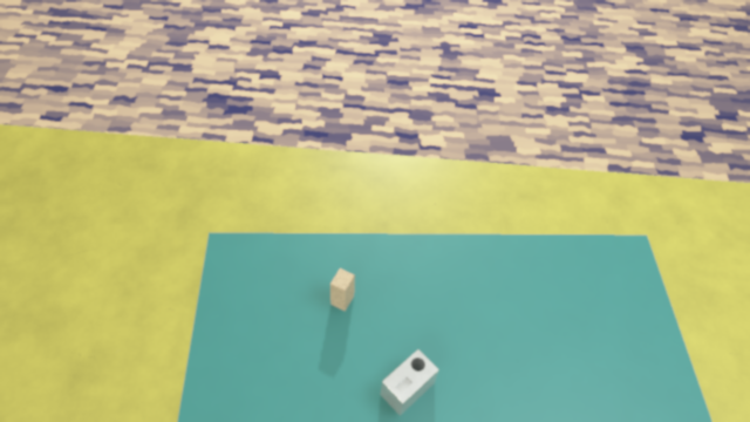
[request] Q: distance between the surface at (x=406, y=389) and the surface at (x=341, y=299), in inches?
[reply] 6.1
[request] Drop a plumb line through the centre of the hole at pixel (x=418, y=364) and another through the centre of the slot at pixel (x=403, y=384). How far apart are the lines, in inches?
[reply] 1.3
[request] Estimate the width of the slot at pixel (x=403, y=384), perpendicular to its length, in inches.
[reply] 0.4
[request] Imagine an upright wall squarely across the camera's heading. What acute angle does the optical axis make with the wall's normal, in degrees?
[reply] 54
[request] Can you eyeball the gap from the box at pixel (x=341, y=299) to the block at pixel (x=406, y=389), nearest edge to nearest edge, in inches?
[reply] 4.7
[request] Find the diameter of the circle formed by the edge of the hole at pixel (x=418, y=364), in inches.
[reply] 0.7
